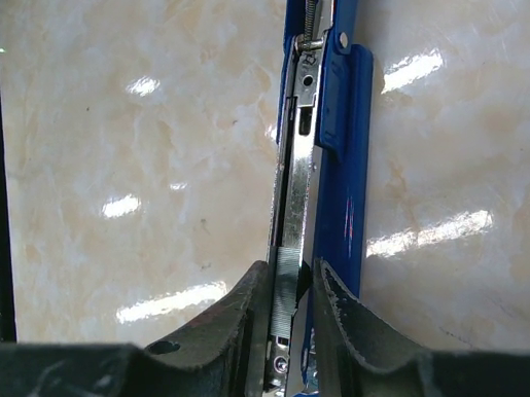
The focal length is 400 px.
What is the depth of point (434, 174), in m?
0.155
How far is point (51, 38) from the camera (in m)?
0.299
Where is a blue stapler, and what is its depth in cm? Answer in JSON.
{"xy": [317, 219], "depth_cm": 15.3}
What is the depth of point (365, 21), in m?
0.173
